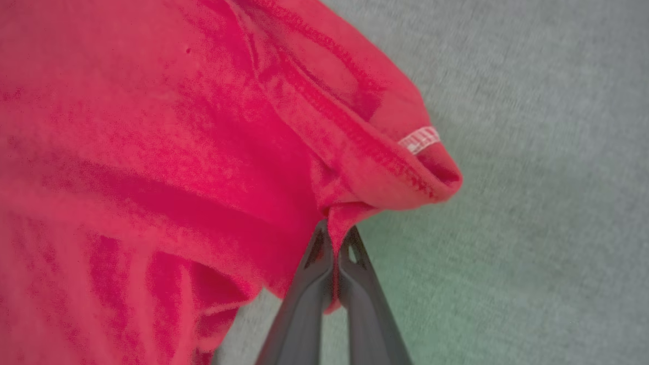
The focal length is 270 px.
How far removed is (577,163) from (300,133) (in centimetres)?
13.3

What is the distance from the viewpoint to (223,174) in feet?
0.405

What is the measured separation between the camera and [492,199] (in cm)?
12.6

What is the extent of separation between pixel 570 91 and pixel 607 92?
0.069ft

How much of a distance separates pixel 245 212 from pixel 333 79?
0.230 feet

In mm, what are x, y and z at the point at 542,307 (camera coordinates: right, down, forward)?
(106, 61, 127)

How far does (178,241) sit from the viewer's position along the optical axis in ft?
0.385

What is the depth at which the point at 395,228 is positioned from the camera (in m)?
0.128

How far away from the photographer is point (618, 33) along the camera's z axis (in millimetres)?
127

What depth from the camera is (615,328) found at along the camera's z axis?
0.417 ft

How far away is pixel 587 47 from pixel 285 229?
0.174 metres

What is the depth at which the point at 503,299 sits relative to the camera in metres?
0.127

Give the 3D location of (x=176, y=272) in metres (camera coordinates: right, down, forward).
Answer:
(-0.065, 0.040, 0.121)

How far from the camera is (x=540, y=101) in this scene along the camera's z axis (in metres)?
0.126

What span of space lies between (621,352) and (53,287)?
0.291 meters

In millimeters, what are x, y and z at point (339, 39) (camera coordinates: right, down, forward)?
(6, -60, 113)

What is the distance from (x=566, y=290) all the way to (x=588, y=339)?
3.0 cm

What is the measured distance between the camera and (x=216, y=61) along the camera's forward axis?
126mm
